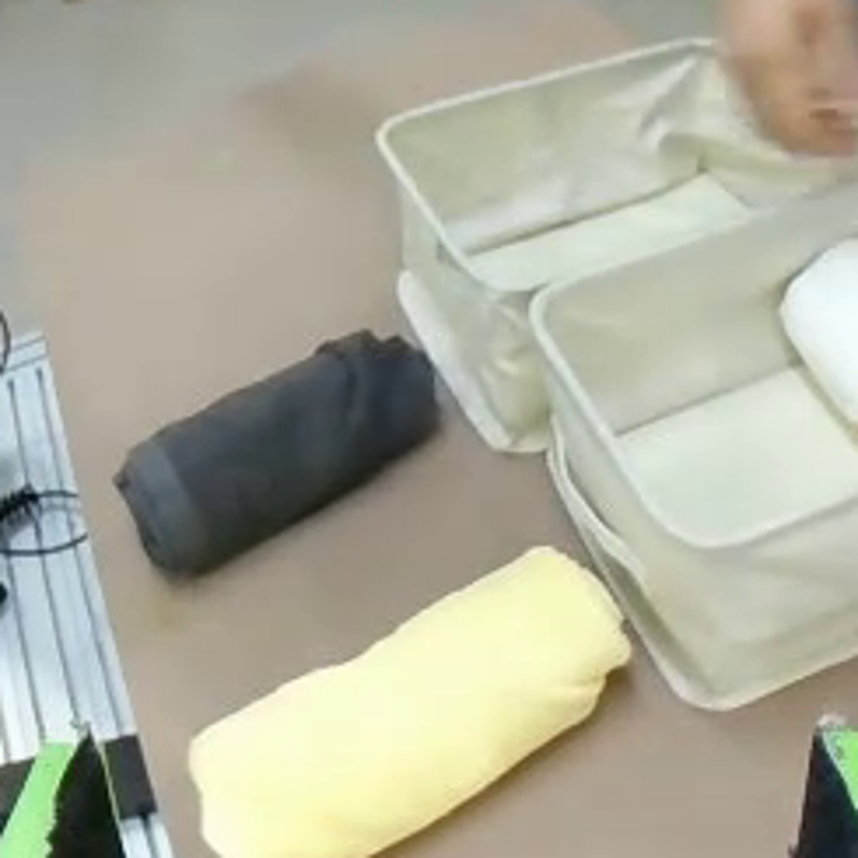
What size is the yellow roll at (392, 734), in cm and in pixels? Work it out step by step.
Actual size ≈ 23.4 cm
Opposite edges: (208, 835), (618, 613)
Size in pixels = sqrt((618 - 208)^2 + (835 - 613)^2) = 466 px
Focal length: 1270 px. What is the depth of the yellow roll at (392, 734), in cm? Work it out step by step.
Distance = focal length * actual size / size in pixels = 1270 * 23.4 / 466 = 63.8 cm
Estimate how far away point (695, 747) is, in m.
0.64
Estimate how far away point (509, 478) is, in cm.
80.1
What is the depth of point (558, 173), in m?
0.95
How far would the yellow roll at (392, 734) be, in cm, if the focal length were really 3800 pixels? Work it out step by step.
Distance = focal length * actual size / size in pixels = 3800 * 23.4 / 466 = 190.8 cm
